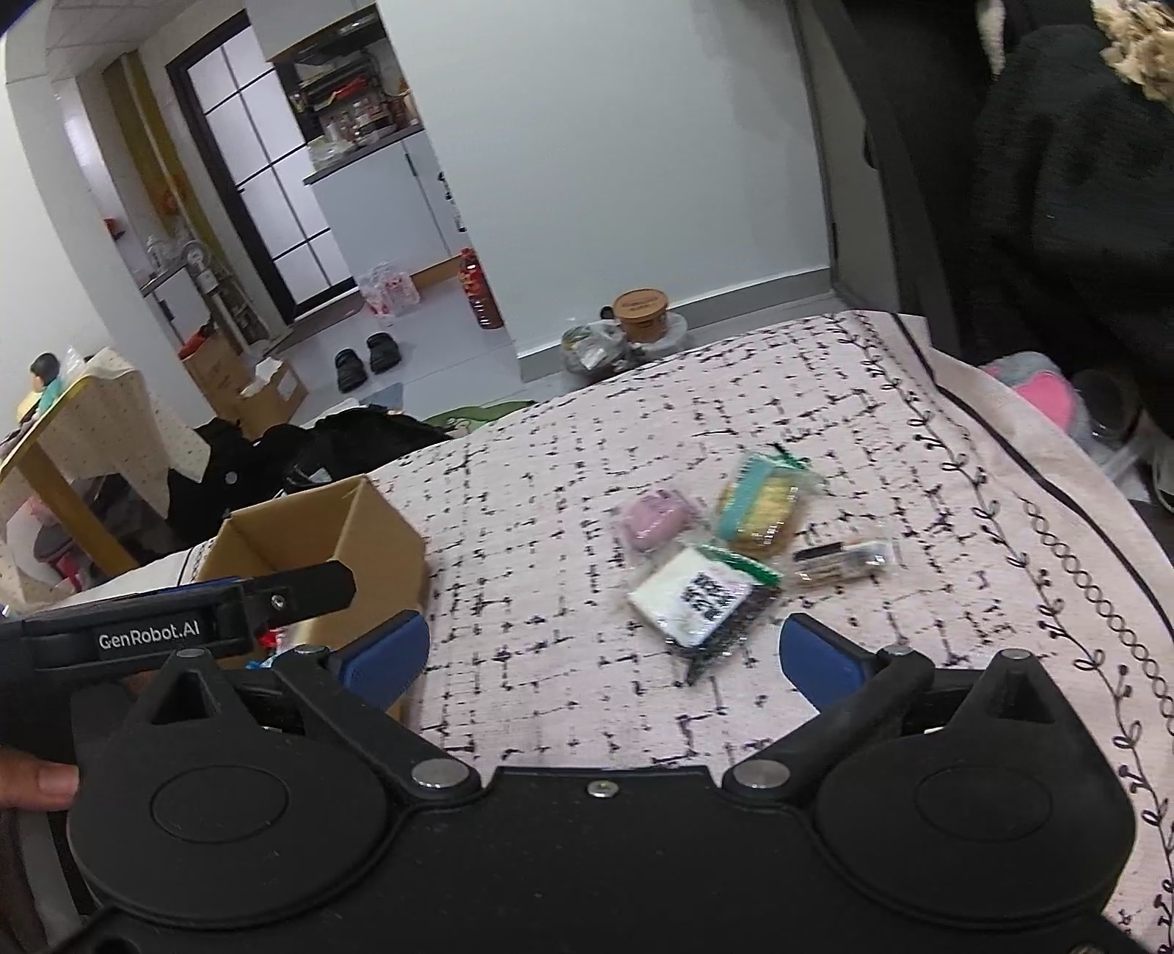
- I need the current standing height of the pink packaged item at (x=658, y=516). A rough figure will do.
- Its top is 2 centimeters up.
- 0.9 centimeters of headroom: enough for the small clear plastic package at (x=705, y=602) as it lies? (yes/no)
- No.
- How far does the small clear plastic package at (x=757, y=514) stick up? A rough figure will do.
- Its top is 3 centimeters up.
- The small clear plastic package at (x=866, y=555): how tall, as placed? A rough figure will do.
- Its top is 3 centimeters up.
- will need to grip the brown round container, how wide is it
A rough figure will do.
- About 12 centimeters across.
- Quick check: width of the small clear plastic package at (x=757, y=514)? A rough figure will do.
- About 5 centimeters across.
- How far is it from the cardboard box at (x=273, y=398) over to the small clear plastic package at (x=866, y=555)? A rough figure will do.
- My estimate is 200 centimeters.
